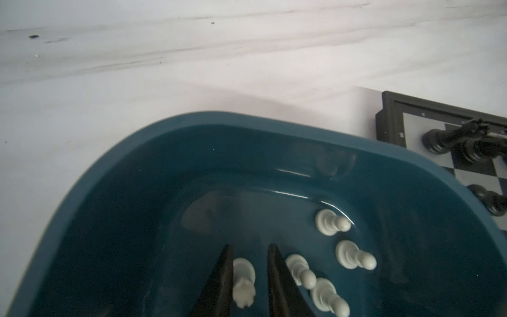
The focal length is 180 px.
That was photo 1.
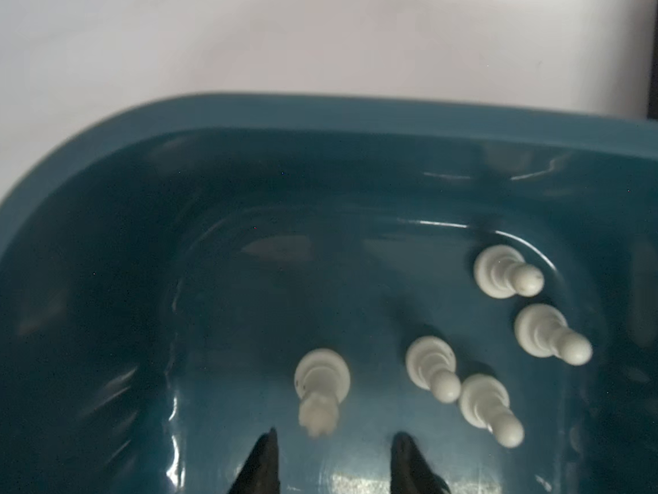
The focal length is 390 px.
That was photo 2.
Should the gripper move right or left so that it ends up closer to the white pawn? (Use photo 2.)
Right.

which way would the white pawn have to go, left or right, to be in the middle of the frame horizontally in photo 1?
Left.

